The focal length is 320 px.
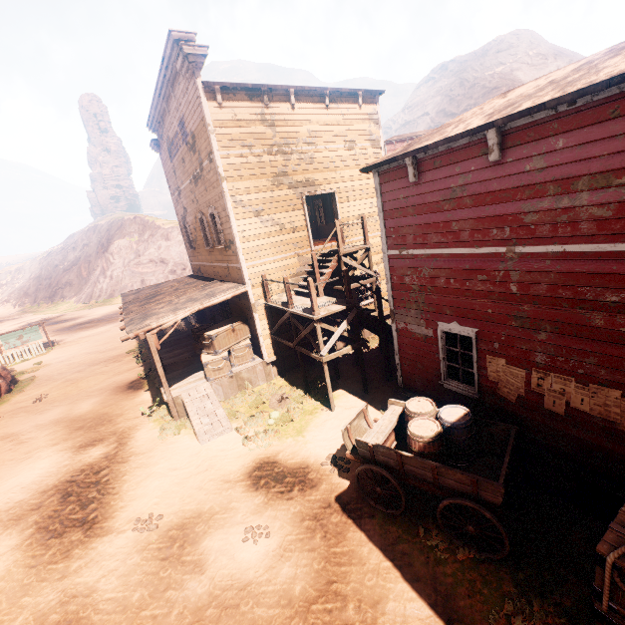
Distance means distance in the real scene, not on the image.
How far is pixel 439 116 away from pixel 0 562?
86.3 m

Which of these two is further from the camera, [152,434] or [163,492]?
[152,434]

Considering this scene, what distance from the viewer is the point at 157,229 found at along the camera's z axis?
54778mm

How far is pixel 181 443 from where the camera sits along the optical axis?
1052 centimetres

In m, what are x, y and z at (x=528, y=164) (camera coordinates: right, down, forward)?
(3.47, -2.37, 5.09)

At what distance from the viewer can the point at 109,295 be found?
50230 millimetres

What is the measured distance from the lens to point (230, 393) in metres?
12.8

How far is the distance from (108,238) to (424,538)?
71541 mm

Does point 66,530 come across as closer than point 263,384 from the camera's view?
Yes

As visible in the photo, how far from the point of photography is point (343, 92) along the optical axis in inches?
529

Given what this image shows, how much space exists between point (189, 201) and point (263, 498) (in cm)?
1412

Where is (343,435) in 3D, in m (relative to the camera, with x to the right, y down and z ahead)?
(0.71, 2.81, 7.31)

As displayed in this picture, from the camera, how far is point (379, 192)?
7905mm

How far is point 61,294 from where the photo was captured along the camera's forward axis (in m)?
57.9

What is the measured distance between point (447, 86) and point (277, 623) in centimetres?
9197

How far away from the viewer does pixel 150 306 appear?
46.7ft

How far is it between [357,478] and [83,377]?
59.5ft

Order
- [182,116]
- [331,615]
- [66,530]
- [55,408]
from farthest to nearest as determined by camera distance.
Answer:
1. [55,408]
2. [182,116]
3. [66,530]
4. [331,615]

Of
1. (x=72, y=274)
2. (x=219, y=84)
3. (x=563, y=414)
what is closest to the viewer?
(x=563, y=414)

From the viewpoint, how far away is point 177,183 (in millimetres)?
17284

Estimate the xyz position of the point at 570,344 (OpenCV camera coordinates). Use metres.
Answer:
(4.34, 0.54, 5.34)

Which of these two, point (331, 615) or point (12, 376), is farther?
point (12, 376)

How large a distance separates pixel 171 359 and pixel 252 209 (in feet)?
27.7
